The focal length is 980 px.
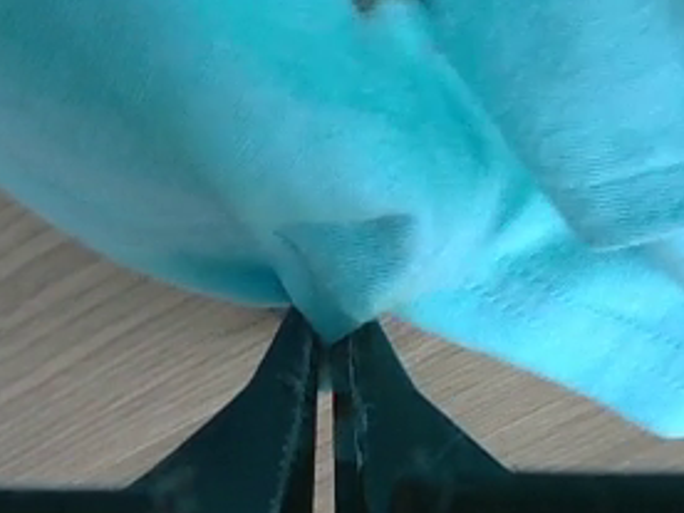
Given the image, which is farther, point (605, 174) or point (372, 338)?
point (372, 338)

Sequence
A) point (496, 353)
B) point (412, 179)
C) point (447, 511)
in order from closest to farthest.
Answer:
point (447, 511) < point (412, 179) < point (496, 353)

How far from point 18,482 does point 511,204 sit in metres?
0.10

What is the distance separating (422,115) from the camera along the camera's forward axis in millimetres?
112

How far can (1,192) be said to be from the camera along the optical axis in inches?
4.97

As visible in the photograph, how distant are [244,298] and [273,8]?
5.4cm

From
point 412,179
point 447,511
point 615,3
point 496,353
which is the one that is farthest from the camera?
point 496,353

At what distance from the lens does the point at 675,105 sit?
96mm

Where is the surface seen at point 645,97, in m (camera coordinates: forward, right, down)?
(0.097, 0.031, -0.016)

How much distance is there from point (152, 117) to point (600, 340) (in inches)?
3.17

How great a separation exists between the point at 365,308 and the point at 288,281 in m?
0.01

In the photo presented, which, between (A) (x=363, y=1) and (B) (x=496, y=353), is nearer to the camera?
(A) (x=363, y=1)

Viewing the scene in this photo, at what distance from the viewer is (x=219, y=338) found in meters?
0.15

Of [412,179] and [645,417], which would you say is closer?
[412,179]

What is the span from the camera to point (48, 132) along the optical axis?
0.368ft

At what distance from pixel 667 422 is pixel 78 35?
11.6 cm

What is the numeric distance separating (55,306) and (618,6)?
9.0 cm

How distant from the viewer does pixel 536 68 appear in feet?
0.33

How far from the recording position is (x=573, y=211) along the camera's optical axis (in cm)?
10.9

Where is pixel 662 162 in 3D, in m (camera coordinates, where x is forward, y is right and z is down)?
(0.101, 0.034, -0.010)

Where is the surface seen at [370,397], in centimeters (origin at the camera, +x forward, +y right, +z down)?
(10.6, 0.3, 1.5)

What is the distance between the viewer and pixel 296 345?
0.13 meters

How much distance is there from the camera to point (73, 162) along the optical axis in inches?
4.57
